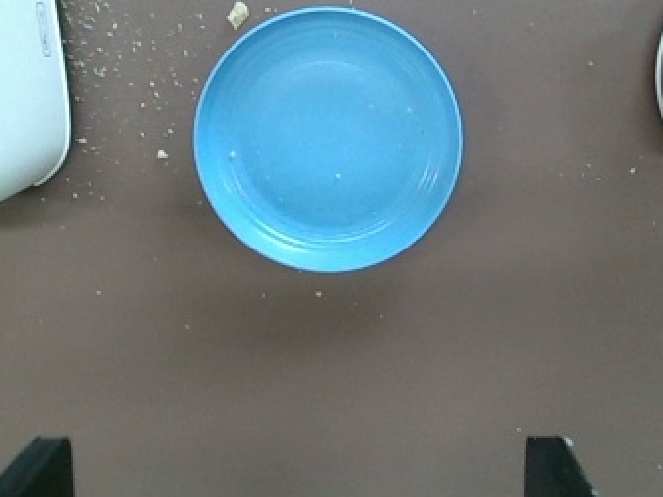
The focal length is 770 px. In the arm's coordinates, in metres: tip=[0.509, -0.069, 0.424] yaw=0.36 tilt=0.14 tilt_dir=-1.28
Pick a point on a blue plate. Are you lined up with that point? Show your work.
Blue plate: at (329, 125)
Going straight down, the gripper lands at: (342, 119)
Error right in the image ≈ -0.009 m
Error up in the image ≈ -0.004 m
Image right, in the arm's axes = (cos(yaw), sin(yaw)) = (cos(0.36), sin(0.36)) = (0.936, 0.352)
Image up, in the arm's axes = (-sin(yaw), cos(yaw)) = (-0.352, 0.936)
Move = error right · image right + error up · image up = -0.009 · (0.936, 0.352) + (-0.004) · (-0.352, 0.936) = (-0.007, -0.007) m
Goal = tip + move = (0.509, -0.069) + (-0.007, -0.007) = (0.502, -0.076) m
Length of the move = √((-0.007)² + (-0.007)²) = 0.010 m
Lined up (within 0.02 m)? 0.010 < 0.02, so yes
